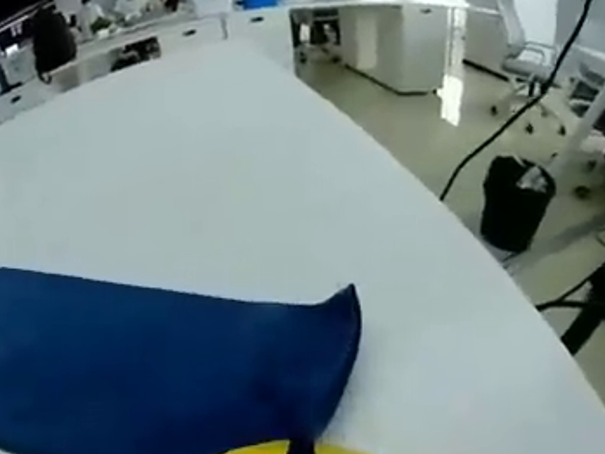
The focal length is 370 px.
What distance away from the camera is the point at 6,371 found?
141 millimetres

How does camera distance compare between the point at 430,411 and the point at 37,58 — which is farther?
the point at 37,58

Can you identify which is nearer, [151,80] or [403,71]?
[151,80]

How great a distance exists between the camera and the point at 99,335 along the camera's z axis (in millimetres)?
161

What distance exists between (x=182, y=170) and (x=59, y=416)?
227 millimetres

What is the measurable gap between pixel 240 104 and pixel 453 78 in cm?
305.2

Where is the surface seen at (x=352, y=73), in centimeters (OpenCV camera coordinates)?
(43.6, -134.4, 299.1)

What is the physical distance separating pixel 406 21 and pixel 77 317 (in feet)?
8.878

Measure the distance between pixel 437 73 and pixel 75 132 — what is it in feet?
8.877

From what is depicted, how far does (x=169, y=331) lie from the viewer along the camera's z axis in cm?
16.1

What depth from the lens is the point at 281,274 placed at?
0.639 ft

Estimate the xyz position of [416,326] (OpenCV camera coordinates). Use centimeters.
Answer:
(5.2, 4.4, 15.7)

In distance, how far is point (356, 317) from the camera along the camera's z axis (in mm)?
159

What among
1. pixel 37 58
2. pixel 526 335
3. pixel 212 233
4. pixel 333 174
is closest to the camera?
pixel 526 335

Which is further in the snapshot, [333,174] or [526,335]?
[333,174]

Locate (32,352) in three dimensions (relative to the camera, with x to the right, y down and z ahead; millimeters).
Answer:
(-148, 64, 152)

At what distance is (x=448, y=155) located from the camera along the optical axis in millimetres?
1880

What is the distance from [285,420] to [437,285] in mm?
101

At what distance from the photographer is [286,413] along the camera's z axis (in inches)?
4.85

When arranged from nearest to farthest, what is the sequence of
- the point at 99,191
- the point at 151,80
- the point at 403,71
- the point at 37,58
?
the point at 99,191, the point at 151,80, the point at 37,58, the point at 403,71

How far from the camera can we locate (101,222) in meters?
0.266

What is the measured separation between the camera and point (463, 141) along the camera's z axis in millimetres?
2001

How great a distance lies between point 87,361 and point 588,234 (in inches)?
72.47
